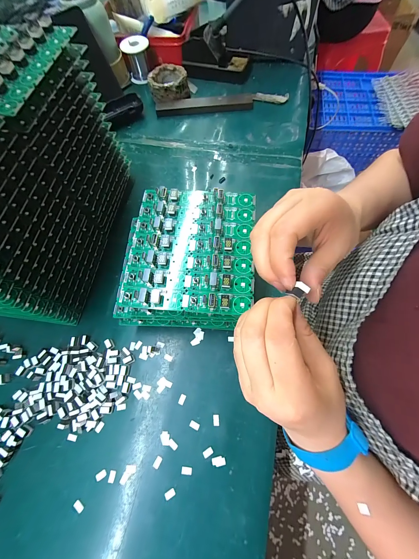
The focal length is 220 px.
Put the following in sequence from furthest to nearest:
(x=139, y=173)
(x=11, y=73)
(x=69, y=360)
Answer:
1. (x=139, y=173)
2. (x=69, y=360)
3. (x=11, y=73)

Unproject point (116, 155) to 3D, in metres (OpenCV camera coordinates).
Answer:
(-0.159, -0.210, 0.380)

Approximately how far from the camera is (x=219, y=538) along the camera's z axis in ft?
0.76

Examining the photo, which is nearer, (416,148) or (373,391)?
(373,391)

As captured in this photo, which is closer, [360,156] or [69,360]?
[69,360]

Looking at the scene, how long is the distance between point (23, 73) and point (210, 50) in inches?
17.44

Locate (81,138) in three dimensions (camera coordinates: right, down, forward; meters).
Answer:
(-0.172, -0.189, 0.302)

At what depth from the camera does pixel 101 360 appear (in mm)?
303

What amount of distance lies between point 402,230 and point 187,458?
1.066 feet

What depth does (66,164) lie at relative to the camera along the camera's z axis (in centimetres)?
28.5

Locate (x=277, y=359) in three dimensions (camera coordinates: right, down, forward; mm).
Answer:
(39, 46, 129)

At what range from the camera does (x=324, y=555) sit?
69.9 centimetres

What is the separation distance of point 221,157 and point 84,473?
52.7 centimetres

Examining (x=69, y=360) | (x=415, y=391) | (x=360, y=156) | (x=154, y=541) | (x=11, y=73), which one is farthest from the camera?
(x=360, y=156)

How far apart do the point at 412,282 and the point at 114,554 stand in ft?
1.27

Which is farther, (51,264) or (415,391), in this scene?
(51,264)

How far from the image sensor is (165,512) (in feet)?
0.80

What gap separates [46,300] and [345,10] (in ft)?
4.97

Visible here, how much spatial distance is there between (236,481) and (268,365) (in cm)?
20.9

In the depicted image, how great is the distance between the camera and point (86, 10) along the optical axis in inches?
16.54

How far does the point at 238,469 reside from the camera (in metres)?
0.25

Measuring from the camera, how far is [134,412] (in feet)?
0.93

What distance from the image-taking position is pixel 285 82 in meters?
0.51
